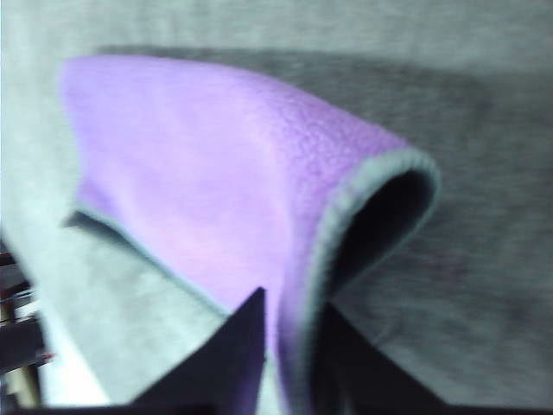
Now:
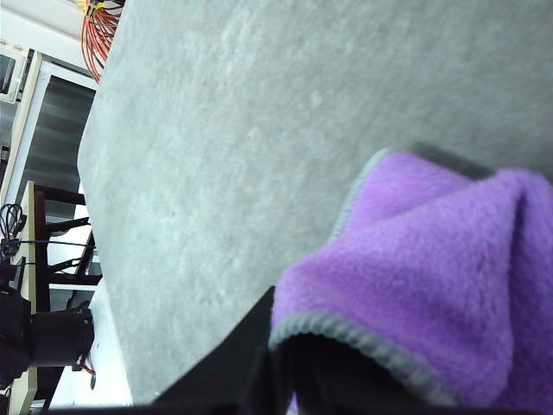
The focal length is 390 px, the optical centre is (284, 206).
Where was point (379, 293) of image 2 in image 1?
moved
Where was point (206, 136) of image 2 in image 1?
[33, 123]
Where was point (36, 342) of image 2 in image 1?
out of view
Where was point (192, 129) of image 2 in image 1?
[25, 124]
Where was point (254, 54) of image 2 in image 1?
[32, 44]
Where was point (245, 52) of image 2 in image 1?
[28, 46]
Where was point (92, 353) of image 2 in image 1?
[45, 342]
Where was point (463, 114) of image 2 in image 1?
[104, 21]
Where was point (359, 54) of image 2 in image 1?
[66, 12]
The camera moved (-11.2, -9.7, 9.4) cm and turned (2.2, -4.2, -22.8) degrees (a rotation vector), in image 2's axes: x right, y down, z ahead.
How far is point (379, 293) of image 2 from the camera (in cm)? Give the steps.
Match in image 1: it moved, so can't triangulate
Depth by eye ≈ 9.0 cm
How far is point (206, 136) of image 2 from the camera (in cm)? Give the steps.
Match in image 1: (33, 123)
Lens distortion: small
Without the rotation = (33, 123) rotated by (-2.2, 4.2, 22.8) degrees = (119, 61)
Parallax in x = 119 − 206 = -87 px
Pixels from centre = 119 − 284 = -165 px
Depth = (focal length × move right − pixels from centre × move ahead) / parallax = (390 × (-11.2) − (-165) × 9.4) / (-87) = (-4368 − (-1551)) / (-87) = -2817 / (-87) = 32.4 cm
